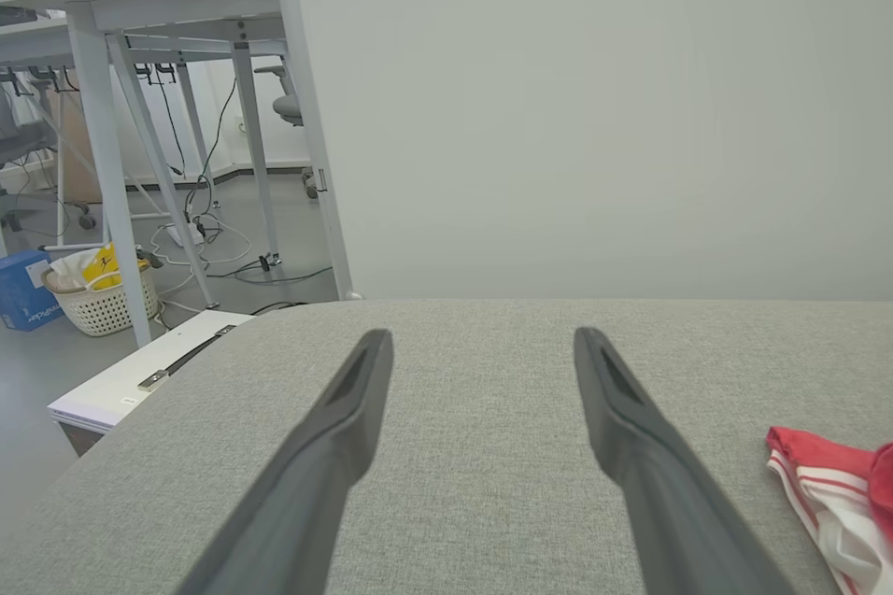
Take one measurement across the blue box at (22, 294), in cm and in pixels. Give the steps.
True size ~ 22.7 cm
Endpoints: (10, 255), (34, 328)
Size in pixels = sqrt((34 - 10)**2 + (328 - 255)**2) = 77 px
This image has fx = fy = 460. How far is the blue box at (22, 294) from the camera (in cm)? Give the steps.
Depth = focal length * true size / size in pixels = 460 * 22.7 / 77 = 135.6 cm
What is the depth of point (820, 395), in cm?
30.8
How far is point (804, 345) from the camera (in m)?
0.366
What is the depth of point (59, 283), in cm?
127.5
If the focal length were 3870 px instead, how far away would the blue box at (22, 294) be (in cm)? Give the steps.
Depth = focal length * true size / size in pixels = 3870 * 22.7 / 77 = 1140.9 cm
